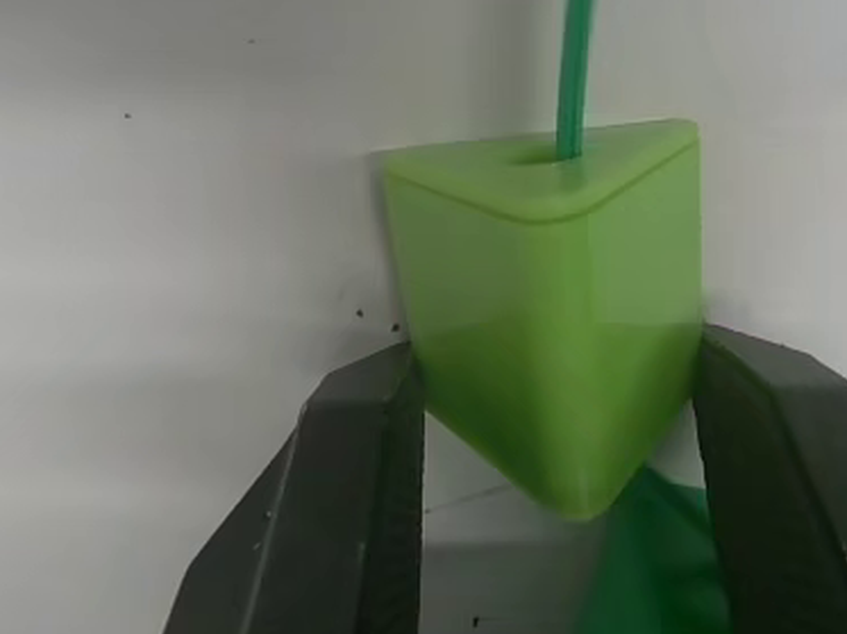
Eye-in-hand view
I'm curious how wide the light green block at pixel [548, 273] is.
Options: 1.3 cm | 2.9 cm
2.9 cm
